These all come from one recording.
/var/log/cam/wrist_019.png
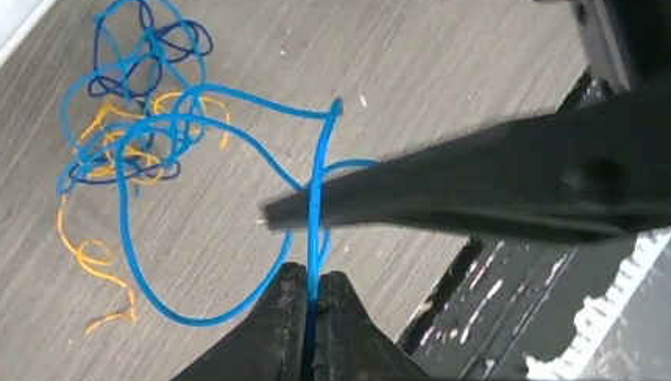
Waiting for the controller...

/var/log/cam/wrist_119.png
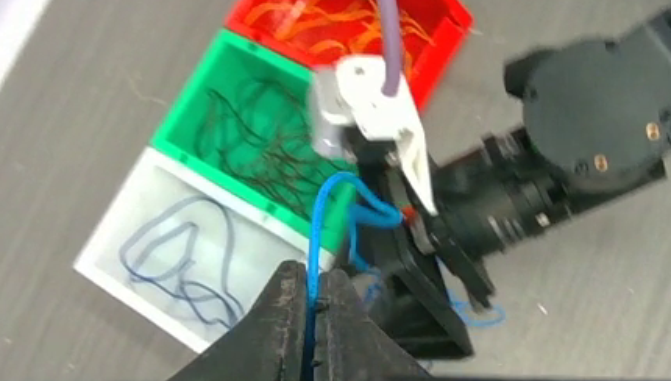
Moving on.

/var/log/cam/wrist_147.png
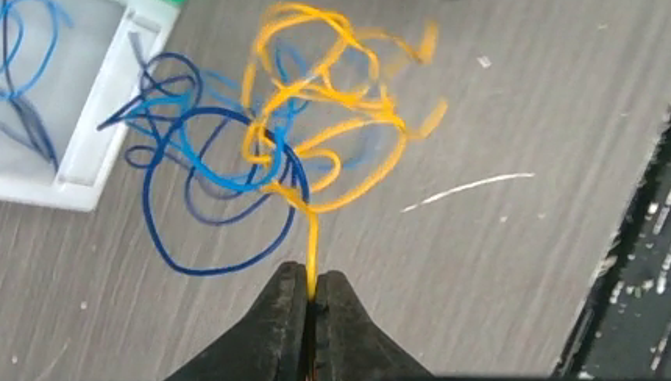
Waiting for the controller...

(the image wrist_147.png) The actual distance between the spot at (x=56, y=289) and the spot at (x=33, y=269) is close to 1.8 centimeters.
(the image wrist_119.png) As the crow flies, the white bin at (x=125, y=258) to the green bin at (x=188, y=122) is 13.0 centimeters.
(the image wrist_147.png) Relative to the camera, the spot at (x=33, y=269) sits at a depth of 39.8 centimeters.
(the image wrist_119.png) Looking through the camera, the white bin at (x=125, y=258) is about 58.1 centimeters away.
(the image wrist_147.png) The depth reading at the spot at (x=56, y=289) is 40.1 centimeters.
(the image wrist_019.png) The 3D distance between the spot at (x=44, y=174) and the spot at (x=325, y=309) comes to 30.6 centimeters.
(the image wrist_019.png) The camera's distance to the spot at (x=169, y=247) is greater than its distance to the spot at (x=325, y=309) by 28.6 centimeters.
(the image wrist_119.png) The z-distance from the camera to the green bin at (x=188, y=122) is 58.8 centimeters.
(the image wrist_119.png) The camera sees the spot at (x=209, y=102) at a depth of 60.5 centimeters.
